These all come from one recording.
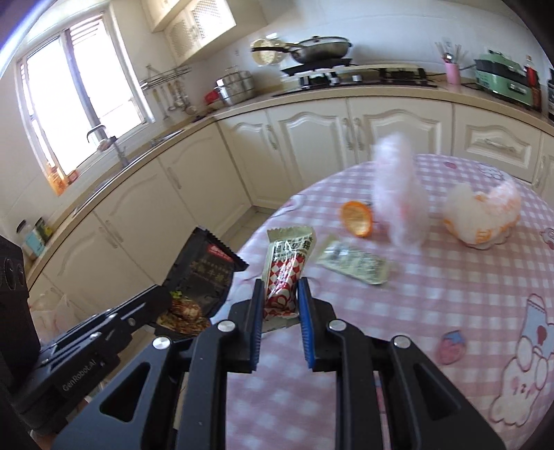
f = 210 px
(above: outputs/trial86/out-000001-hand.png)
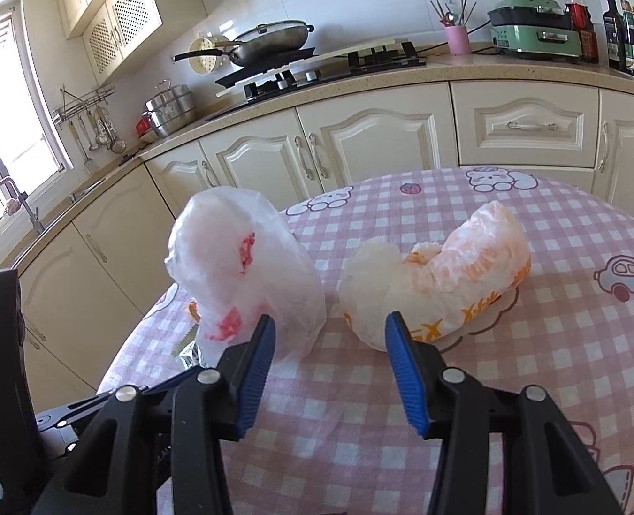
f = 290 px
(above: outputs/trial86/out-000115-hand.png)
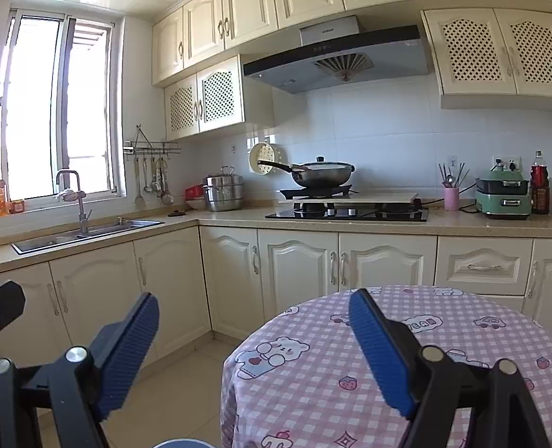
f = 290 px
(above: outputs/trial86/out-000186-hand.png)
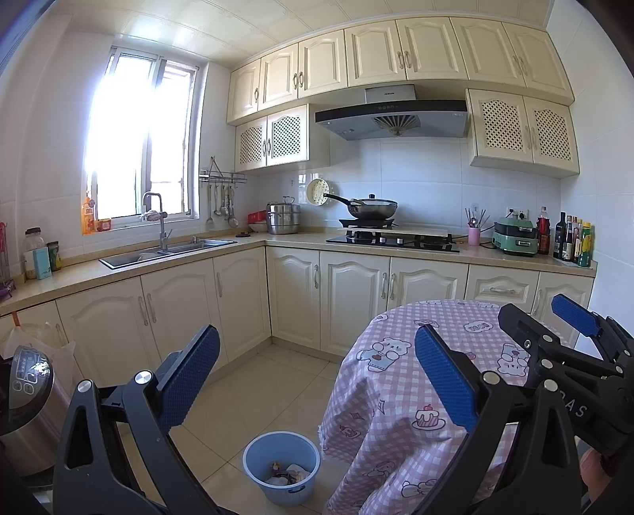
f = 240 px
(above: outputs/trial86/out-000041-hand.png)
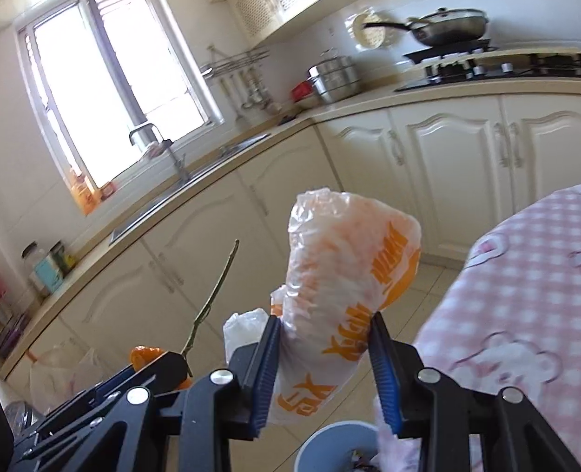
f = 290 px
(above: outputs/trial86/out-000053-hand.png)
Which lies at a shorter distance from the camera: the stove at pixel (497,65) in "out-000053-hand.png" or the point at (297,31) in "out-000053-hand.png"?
The stove at pixel (497,65) in "out-000053-hand.png"
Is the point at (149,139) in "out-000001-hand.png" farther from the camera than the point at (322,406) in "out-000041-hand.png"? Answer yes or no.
Yes
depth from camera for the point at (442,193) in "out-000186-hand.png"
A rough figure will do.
1408 mm
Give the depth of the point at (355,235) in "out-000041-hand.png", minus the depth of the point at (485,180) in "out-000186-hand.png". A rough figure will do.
581 mm
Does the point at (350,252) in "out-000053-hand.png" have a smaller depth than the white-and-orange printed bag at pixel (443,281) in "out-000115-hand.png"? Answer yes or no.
Yes
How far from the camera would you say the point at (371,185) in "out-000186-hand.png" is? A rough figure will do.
1623 mm
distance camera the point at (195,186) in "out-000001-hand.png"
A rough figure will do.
1145 mm
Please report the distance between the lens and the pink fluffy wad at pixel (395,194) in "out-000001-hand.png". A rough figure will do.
174 mm
